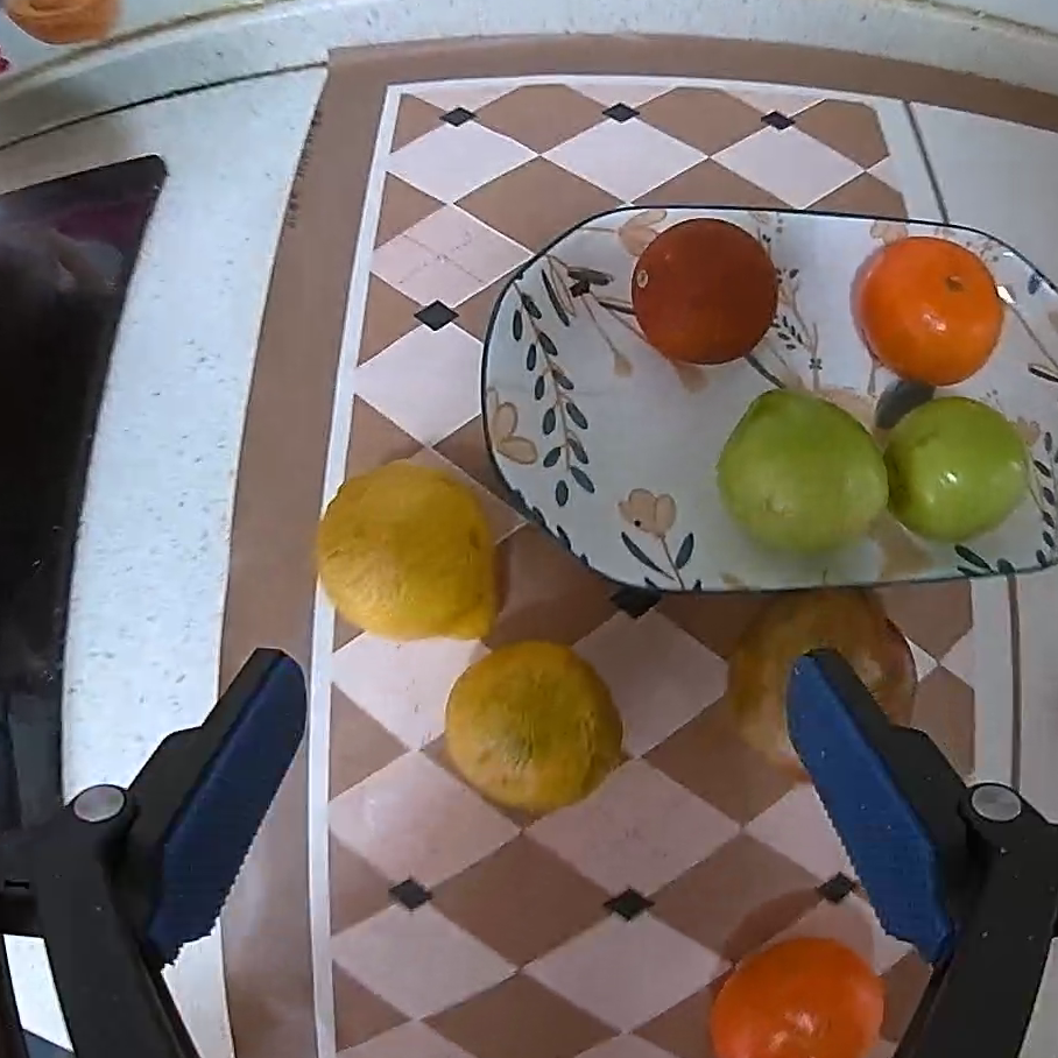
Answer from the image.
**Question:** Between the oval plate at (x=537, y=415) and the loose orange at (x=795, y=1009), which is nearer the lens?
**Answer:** the loose orange

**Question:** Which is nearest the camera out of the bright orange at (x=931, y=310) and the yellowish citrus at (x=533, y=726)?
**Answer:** the yellowish citrus

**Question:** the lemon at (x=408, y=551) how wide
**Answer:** approximately 2.4in

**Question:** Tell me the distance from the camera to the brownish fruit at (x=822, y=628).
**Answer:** approximately 8.3in

